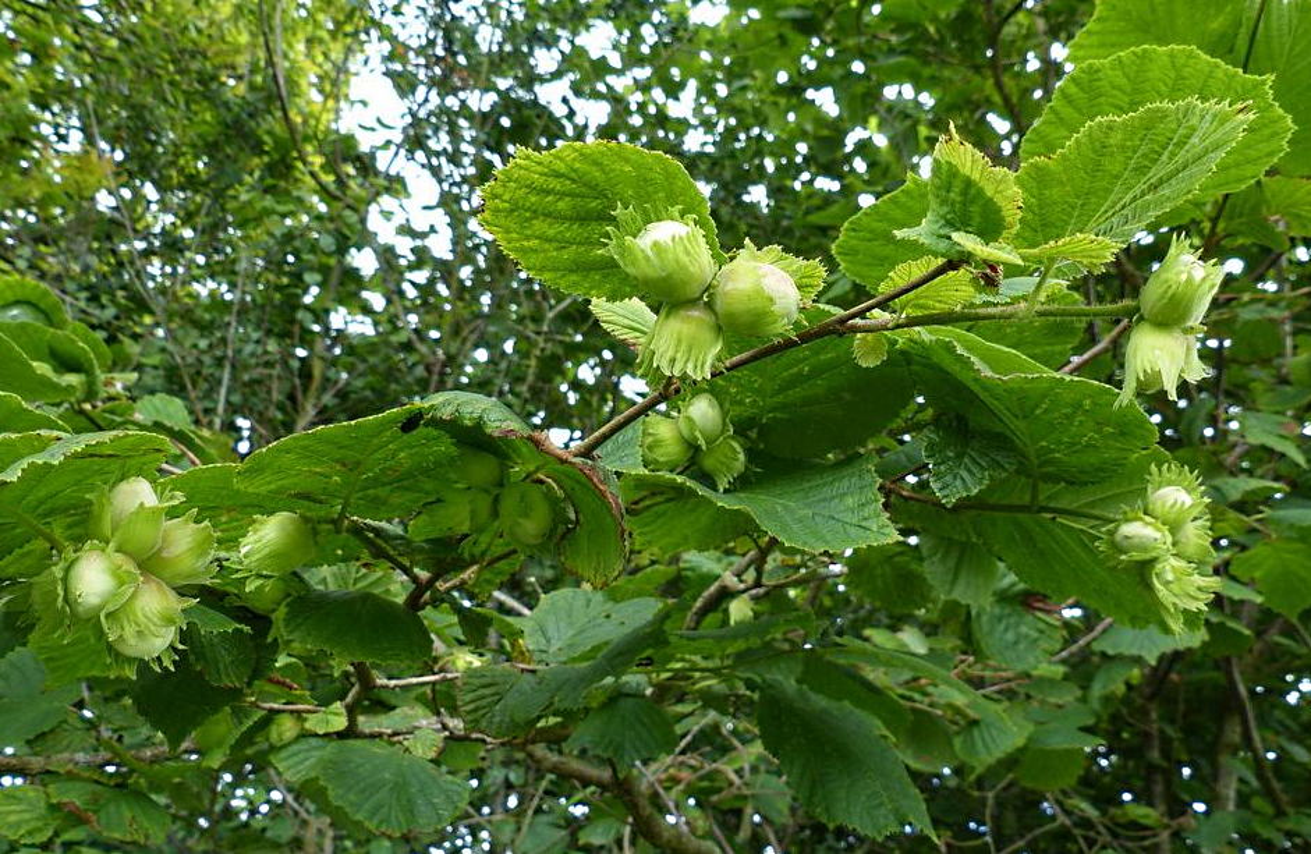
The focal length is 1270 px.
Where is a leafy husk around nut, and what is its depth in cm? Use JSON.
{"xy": [663, 255], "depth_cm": 29.2}
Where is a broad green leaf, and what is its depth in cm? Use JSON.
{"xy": [804, 502], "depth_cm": 34.3}
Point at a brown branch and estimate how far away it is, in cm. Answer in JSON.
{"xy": [757, 355], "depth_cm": 32.4}
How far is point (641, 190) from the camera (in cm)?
31.5
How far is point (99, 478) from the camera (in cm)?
32.2
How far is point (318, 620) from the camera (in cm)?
38.2
